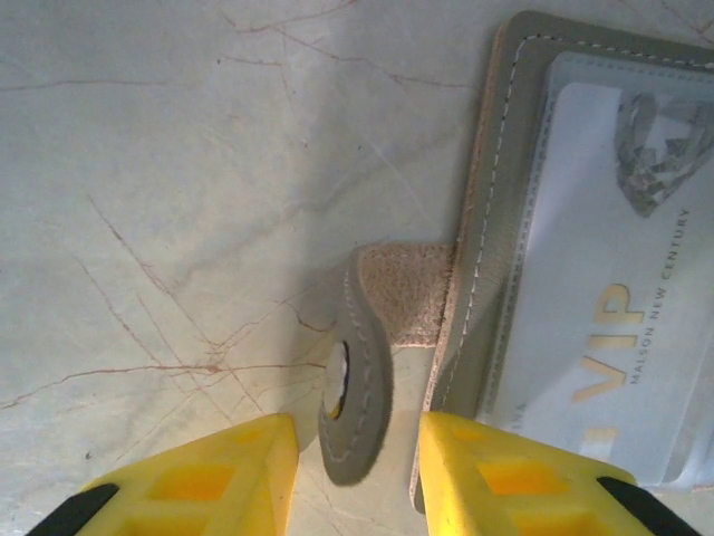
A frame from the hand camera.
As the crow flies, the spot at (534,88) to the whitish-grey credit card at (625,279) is four centimetres.
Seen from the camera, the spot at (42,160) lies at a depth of seven centimetres.
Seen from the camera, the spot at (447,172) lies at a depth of eight centimetres.
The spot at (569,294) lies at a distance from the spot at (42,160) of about ten centimetres.
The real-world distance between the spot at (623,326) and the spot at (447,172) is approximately five centimetres.
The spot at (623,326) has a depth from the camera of nine centimetres.
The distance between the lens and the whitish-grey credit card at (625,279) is nine centimetres.
